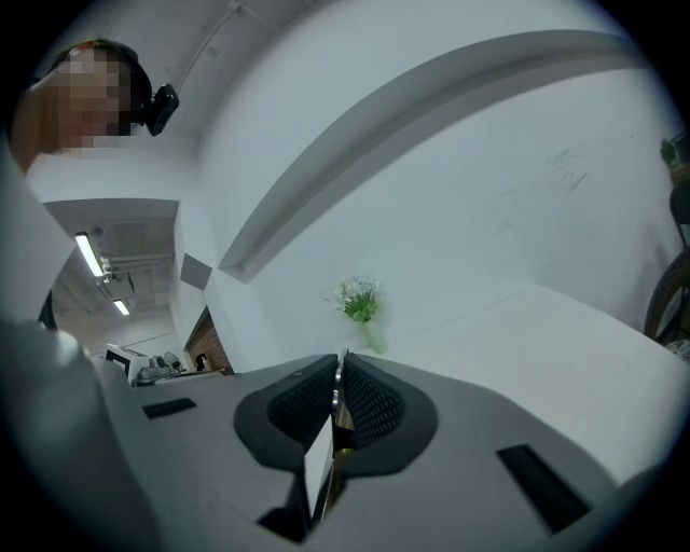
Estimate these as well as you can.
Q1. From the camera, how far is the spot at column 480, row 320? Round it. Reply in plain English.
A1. The distance between the lens and the spot at column 480, row 320 is 0.38 metres.

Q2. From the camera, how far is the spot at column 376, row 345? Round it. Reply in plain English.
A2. The distance between the lens and the spot at column 376, row 345 is 0.52 metres.

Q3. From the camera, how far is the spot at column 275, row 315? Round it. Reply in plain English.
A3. The distance between the lens and the spot at column 275, row 315 is 0.89 metres.

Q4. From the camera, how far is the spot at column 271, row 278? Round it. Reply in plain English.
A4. The distance between the lens and the spot at column 271, row 278 is 0.87 metres.

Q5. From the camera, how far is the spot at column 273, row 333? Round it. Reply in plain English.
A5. The distance between the lens and the spot at column 273, row 333 is 0.93 metres.

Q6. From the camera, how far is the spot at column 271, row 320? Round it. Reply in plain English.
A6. The distance between the lens and the spot at column 271, row 320 is 0.93 metres.

